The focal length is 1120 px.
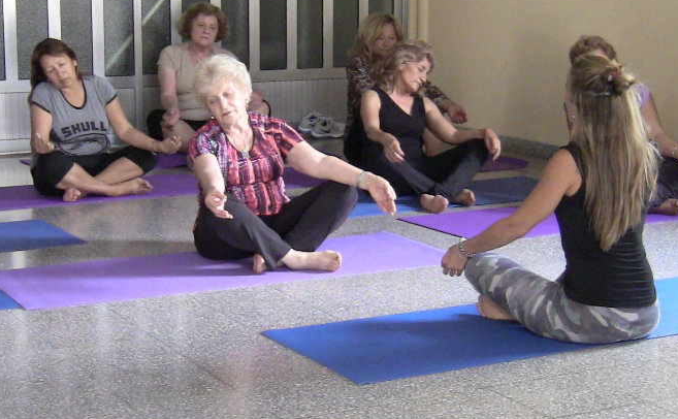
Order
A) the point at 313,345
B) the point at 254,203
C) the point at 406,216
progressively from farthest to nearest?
the point at 406,216 > the point at 254,203 > the point at 313,345

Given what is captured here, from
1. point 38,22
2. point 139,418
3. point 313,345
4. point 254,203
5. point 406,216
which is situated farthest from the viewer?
point 38,22

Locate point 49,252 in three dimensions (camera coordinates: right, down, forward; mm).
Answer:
(-1193, 176, 4634)

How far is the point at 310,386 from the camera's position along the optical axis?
9.99ft

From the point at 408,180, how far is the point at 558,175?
2.45 m

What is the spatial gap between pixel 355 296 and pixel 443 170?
6.62 ft

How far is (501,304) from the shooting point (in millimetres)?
3523

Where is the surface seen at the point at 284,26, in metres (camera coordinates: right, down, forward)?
(-0.40, -1.34, 8.22)

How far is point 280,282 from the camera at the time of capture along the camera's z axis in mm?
4149

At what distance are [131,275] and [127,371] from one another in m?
1.12

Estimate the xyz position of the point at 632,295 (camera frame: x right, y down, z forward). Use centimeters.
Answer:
(86, 25, 330)

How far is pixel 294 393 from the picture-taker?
2992mm

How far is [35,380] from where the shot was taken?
3.08 meters

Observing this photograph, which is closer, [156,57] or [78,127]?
[78,127]

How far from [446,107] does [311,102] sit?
2316 millimetres

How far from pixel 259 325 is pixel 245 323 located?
0.05 metres

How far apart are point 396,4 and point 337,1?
503 mm

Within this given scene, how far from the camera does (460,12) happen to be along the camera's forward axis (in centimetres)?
803

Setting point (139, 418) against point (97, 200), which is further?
point (97, 200)

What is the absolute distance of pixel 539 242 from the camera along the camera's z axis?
493 cm

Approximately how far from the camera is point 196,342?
3434 mm

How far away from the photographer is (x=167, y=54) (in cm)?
736

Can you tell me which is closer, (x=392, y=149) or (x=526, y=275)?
(x=526, y=275)
